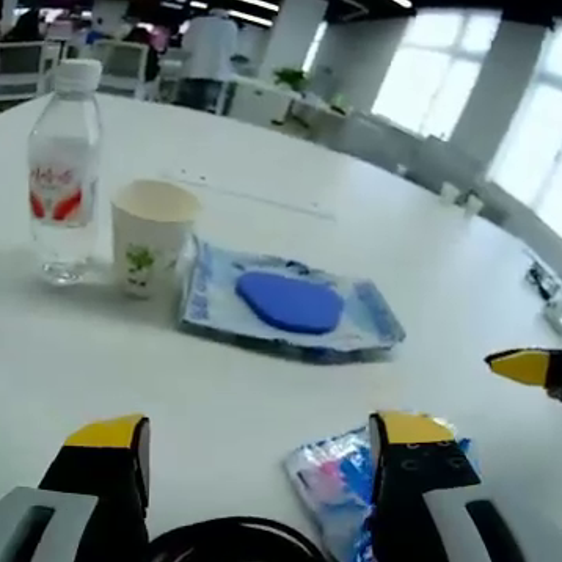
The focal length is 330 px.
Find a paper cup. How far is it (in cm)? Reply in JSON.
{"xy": [171, 208], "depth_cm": 26.2}
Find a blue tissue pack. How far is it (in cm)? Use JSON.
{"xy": [366, 328], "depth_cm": 31.5}
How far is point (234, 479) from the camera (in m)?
0.174
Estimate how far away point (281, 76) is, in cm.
318.6
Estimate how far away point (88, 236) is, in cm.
23.9
